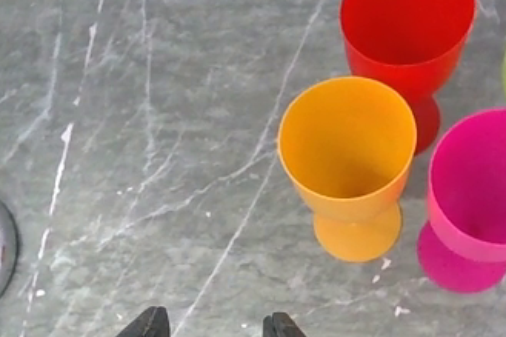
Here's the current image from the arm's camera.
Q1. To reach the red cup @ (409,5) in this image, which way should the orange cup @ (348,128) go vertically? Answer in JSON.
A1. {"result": "up"}

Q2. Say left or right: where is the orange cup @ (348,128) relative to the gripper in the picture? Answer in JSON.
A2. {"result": "right"}

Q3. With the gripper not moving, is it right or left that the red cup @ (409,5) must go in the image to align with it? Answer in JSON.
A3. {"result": "left"}

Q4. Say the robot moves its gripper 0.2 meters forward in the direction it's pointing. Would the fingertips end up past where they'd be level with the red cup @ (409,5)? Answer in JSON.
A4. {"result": false}

